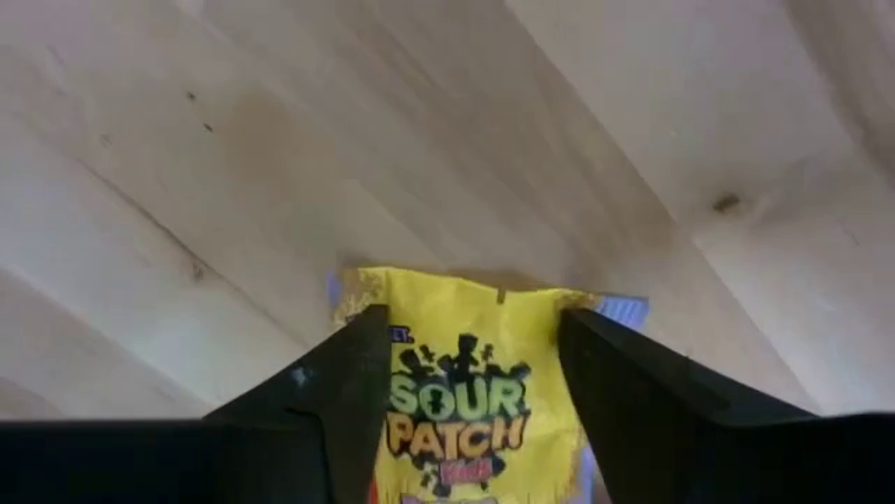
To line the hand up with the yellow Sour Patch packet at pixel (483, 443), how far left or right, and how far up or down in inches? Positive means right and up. (-0.1, -1.1)
